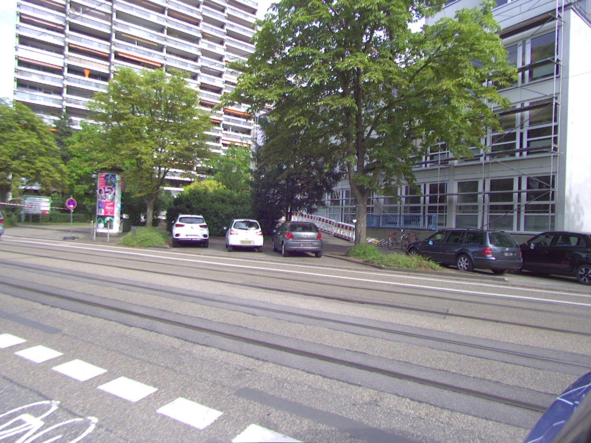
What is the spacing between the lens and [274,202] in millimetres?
21770

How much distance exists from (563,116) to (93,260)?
21.3 m

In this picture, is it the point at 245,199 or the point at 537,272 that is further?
the point at 245,199

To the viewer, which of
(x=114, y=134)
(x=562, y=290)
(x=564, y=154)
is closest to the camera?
(x=562, y=290)

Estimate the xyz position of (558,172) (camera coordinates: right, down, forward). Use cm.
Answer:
(1260, -225, 1838)

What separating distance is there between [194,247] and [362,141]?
968cm

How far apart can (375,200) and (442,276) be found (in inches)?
606

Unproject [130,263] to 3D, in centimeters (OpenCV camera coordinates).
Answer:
(-515, 124, 1116)

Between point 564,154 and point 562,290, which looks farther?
point 564,154

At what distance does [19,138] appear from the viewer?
28315 millimetres

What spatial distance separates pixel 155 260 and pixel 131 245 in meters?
6.15

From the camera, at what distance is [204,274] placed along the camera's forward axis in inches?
373

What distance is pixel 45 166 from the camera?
29803mm

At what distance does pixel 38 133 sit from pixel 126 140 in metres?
15.7

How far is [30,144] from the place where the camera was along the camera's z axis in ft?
92.7

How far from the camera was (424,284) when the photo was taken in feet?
31.0

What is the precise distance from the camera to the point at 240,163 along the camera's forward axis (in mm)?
55932

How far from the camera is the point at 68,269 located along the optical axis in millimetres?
9322

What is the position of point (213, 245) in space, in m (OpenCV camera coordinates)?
(-4.65, 1.29, 20.46)

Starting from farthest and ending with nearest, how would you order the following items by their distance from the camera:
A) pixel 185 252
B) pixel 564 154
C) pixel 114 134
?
pixel 114 134, pixel 564 154, pixel 185 252

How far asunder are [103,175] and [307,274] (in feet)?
56.8

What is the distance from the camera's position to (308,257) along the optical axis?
50.3 ft
